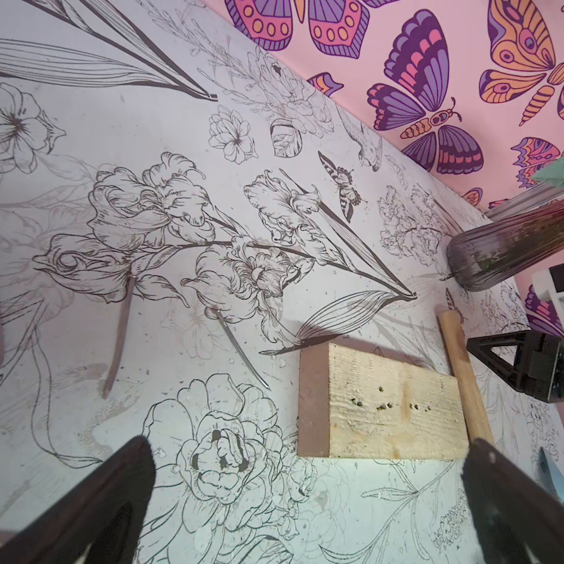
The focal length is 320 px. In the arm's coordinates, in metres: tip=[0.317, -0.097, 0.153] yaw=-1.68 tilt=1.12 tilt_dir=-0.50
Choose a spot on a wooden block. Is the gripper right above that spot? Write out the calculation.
Wooden block: at (352, 382)
Where the gripper would land: (162, 460)
Error right in the image ≈ 0.128 m
Error up in the image ≈ 0.054 m
Image right, in the arm's axes = (cos(yaw), sin(yaw)) = (cos(-1.68), sin(-1.68)) = (-0.109, -0.994)
Image up, in the arm's axes = (-sin(yaw), cos(yaw)) = (0.994, -0.109)
Move = error right × image right + error up × image up = 0.128 × (-0.109, -0.994) + 0.054 × (0.994, -0.109) = (0.040, -0.133) m
New position = tip + move = (0.317, -0.097) + (0.040, -0.133) = (0.357, -0.230) m
Distance to move = √(0.040² + (-0.133)²) = 0.139 m
Lined up (within 0.02 m)? 0.139 ≥ 0.02, so no
